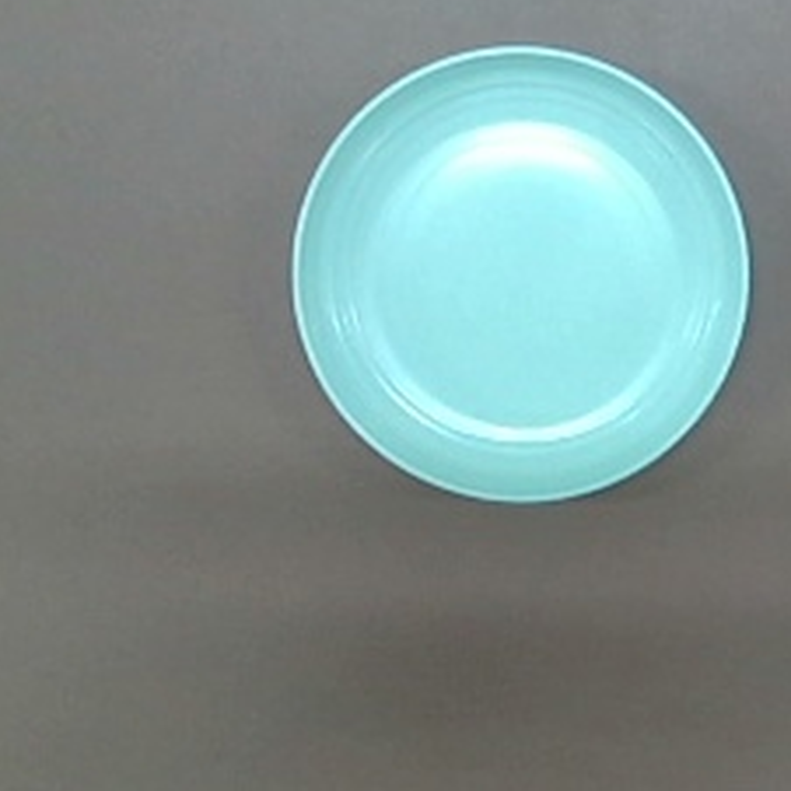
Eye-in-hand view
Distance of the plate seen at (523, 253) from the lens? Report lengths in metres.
It's about 0.609 m away.

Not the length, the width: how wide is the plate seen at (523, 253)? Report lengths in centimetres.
About 19.6 cm.

